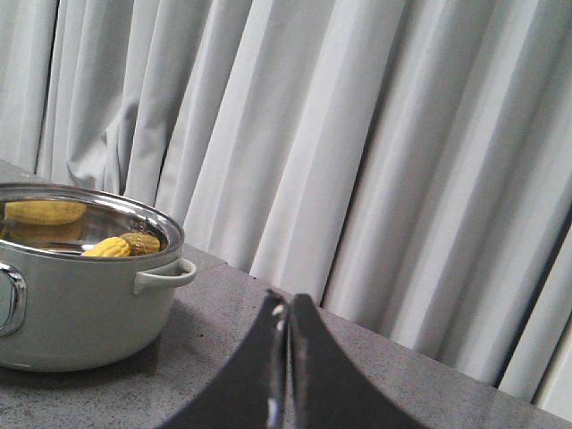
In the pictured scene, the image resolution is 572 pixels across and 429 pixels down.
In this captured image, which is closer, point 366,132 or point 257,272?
point 366,132

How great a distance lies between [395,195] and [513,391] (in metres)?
0.345

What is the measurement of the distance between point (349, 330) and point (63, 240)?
45.0 cm

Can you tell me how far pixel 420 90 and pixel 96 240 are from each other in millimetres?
520

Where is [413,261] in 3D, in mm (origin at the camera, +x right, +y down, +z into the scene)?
(208, 94, 736)

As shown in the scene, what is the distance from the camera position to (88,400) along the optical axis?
16.41 inches

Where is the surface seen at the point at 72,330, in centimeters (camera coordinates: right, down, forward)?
(-20.2, 11.6, 41.1)

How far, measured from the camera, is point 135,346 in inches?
18.47

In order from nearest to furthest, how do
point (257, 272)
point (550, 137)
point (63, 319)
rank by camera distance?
point (63, 319)
point (550, 137)
point (257, 272)

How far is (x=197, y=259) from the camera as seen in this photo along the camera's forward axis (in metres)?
0.828

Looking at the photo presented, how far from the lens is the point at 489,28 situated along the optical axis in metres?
0.663

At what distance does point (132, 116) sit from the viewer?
95.8cm

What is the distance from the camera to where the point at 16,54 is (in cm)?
108.5

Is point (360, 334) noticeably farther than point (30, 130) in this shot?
No

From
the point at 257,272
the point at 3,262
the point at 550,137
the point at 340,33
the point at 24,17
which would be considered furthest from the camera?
the point at 24,17

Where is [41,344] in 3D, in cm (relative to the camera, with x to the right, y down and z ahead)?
(-22.6, 12.7, 40.3)

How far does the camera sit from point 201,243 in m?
0.887

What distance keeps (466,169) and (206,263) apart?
1.588 ft

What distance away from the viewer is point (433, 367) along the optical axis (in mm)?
681

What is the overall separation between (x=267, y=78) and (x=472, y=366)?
591 millimetres

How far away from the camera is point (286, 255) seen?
0.798 metres

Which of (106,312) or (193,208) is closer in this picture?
(106,312)

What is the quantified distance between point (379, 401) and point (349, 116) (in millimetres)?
678
